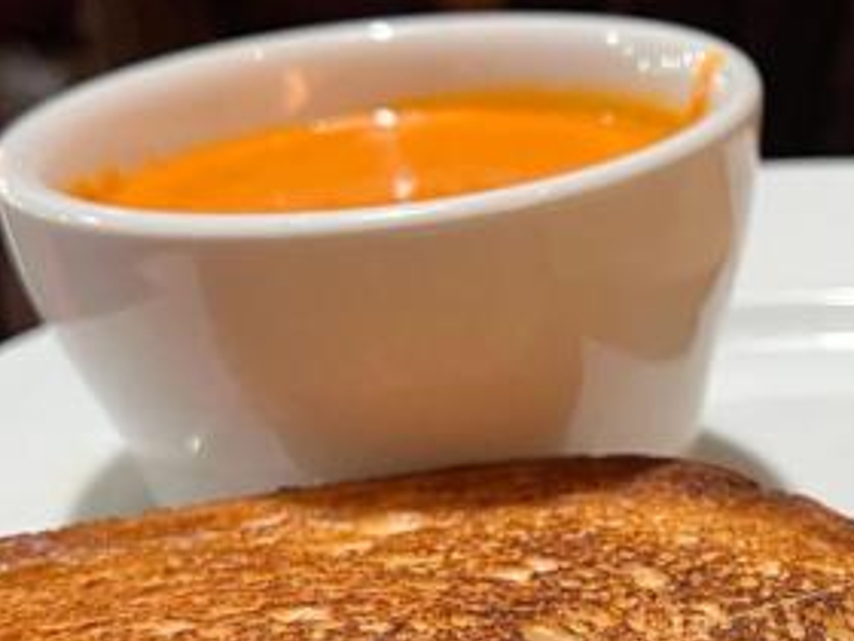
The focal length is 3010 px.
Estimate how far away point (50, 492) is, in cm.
40.5
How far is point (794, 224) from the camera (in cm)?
47.1
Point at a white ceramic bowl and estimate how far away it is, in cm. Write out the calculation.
Pixel: (388, 279)
Opposite edges: (28, 285), (742, 236)
Size in the image = √((742 − 28)² + (285 − 236)²) = 716 px
Physical size ≈ 9.0 cm
Depth = focal length × physical size / size in the image = 3010 × 9.0 / 716 = 37.8 cm
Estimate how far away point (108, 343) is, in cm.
37.9
